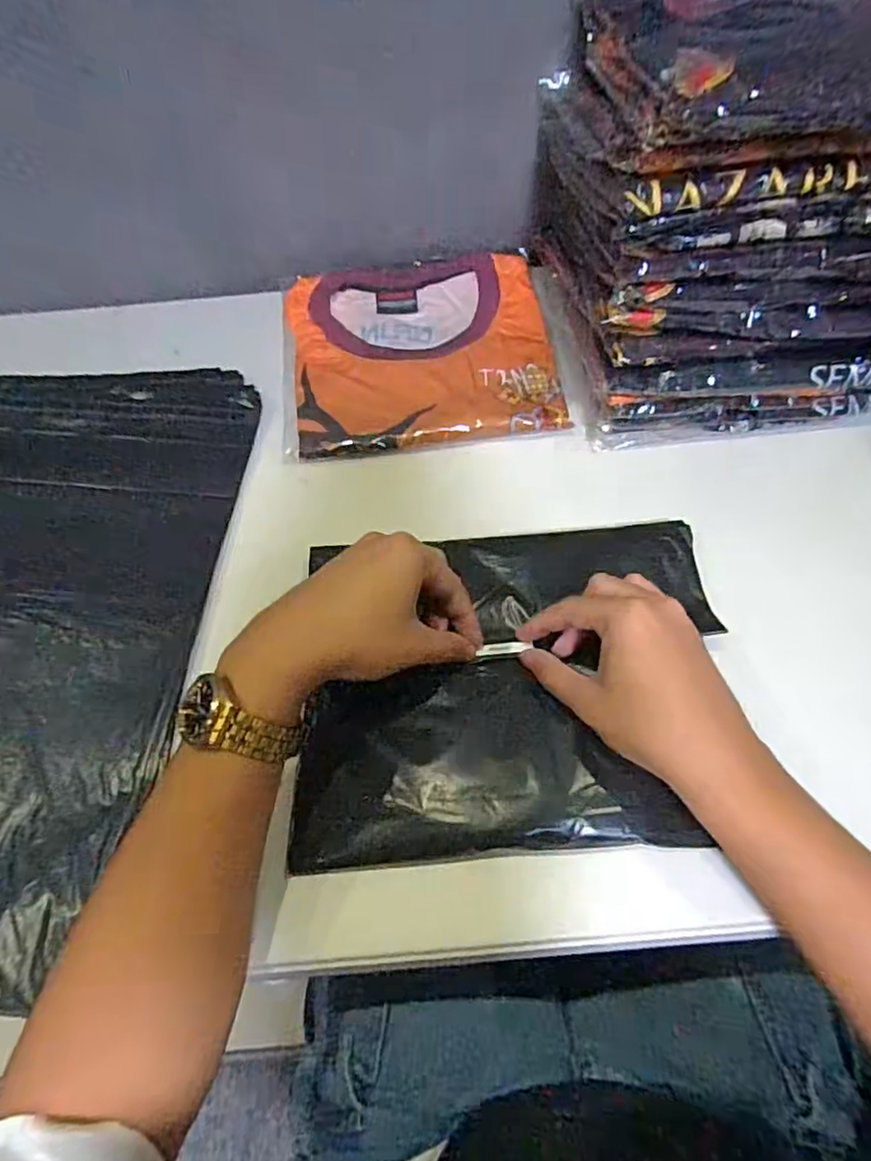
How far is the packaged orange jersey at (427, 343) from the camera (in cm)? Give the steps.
Opposite edges: (292, 372), (550, 338)
Real span ~ 24.4 cm
Span in the image = sqrt((550 - 292)**2 + (372 - 338)**2) = 260 px
Focal length ~ 610 px
Depth = focal length * real span / span in the image = 610 * 24.4 / 260 = 57.2 cm
